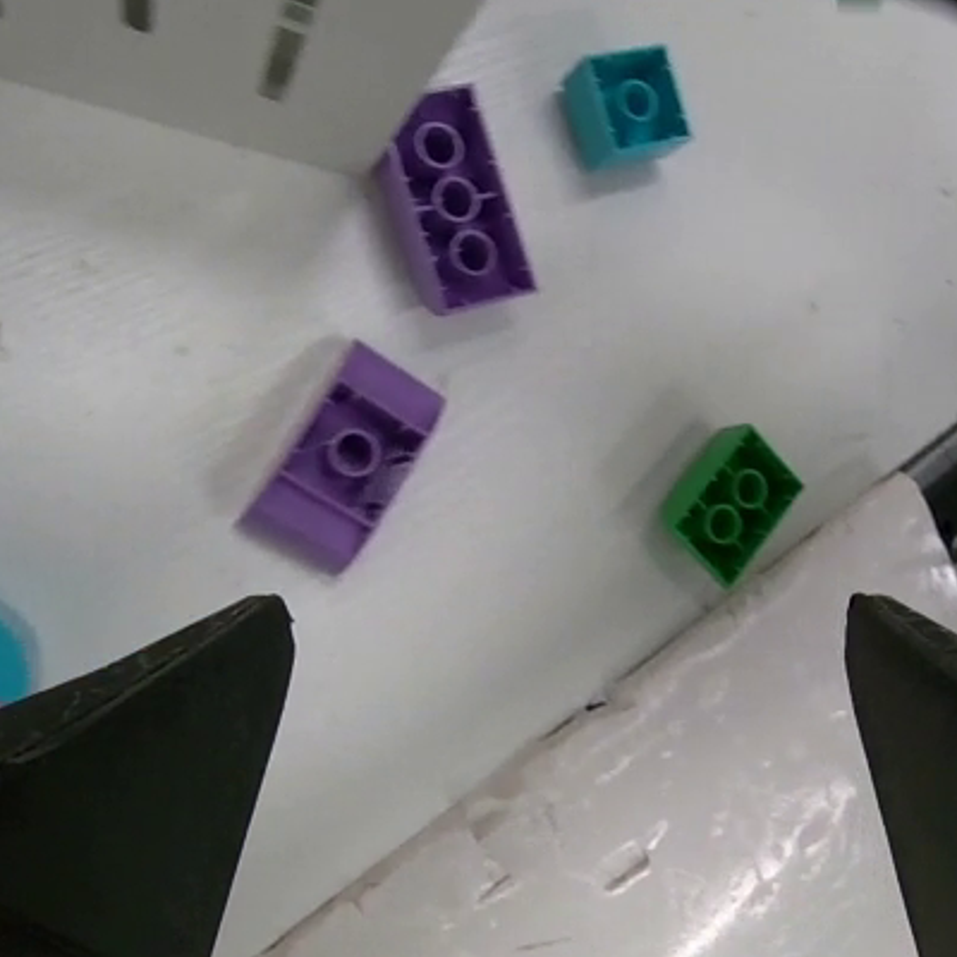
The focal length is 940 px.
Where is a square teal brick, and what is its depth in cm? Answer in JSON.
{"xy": [623, 106], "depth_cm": 29.8}
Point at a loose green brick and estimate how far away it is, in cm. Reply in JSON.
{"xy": [735, 501], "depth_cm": 31.6}
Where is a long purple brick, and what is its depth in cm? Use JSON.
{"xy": [455, 197], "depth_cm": 27.8}
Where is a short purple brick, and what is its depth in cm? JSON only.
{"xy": [343, 453], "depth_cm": 26.3}
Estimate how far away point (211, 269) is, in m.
0.264
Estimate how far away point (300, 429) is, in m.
0.250
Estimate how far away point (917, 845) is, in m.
0.118
